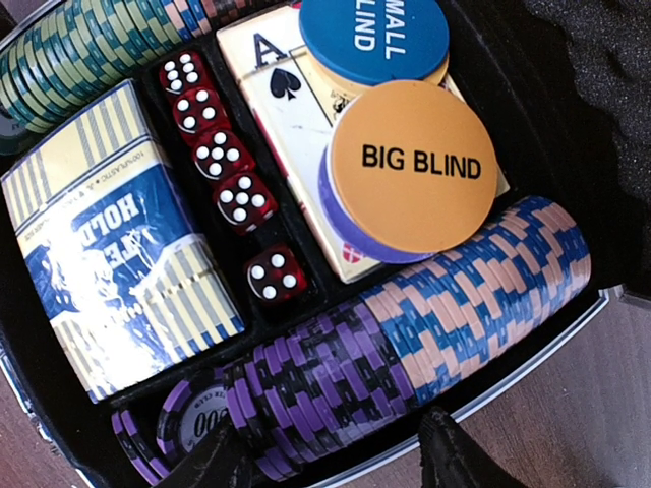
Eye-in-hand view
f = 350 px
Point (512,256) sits 8.9 cm from the camera.
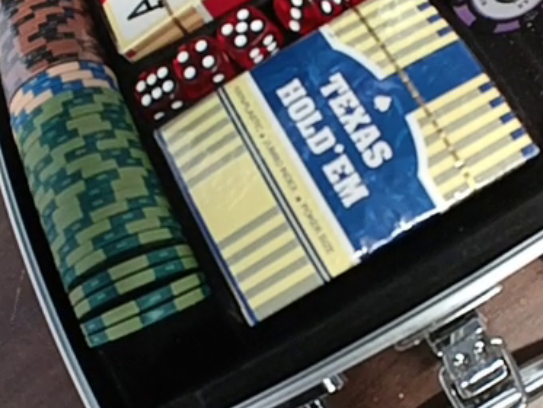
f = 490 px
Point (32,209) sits 15.0 cm from the camera.
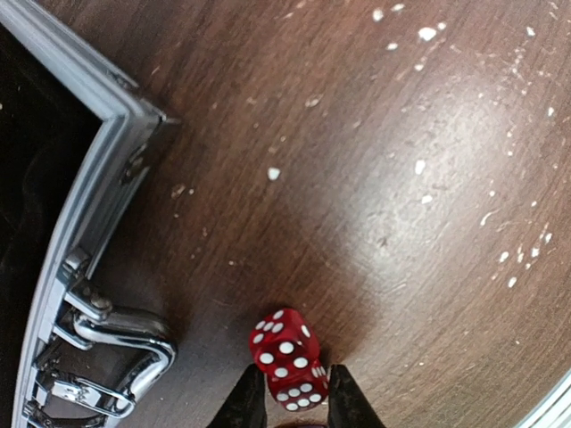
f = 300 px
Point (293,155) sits 7.9 cm from the camera.
